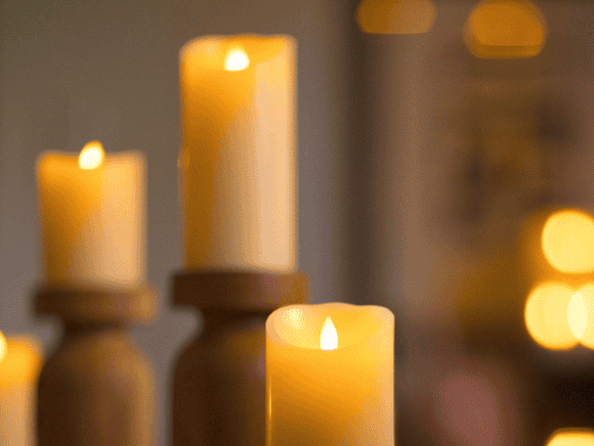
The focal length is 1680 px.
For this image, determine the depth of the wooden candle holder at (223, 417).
112.9 centimeters
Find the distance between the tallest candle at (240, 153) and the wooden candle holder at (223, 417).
18.4 centimeters
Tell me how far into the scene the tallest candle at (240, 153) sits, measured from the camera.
115.7 centimeters
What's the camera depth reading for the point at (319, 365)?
102.1 centimeters
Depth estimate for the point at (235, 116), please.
115.7 centimeters
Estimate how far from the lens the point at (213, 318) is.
115.3 centimeters
